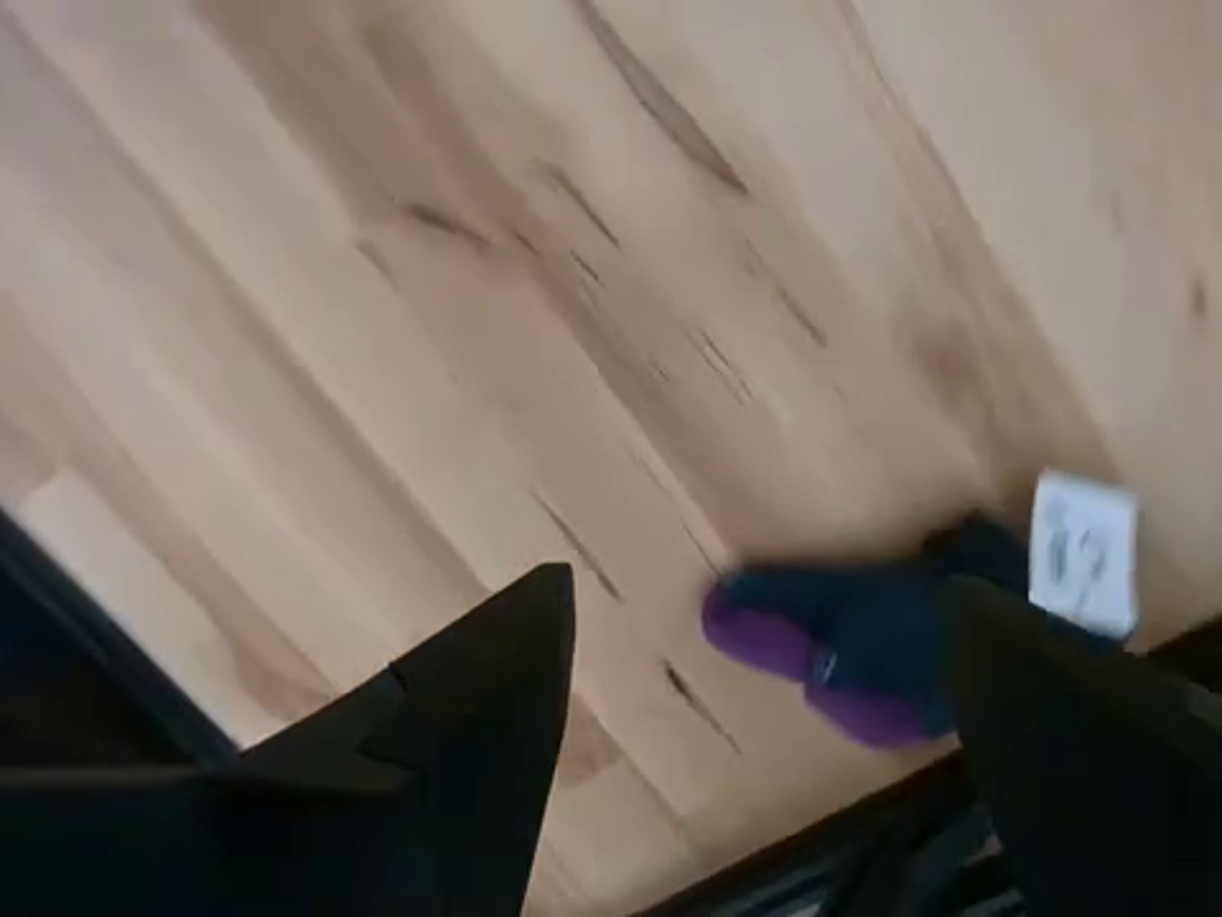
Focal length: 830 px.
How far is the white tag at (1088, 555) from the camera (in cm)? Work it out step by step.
Actual size ≈ 3.6 cm
Opposite edges: (1033, 553), (1135, 557)
Size in pixels = √((1135 - 1033)² + (557 - 553)²) = 102 px
Distance from the camera = focal length · actual size / size in pixels = 830 · 3.6 / 102 = 29.3 cm
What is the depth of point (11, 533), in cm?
32.8
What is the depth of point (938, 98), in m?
0.258
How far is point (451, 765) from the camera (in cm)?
6.3
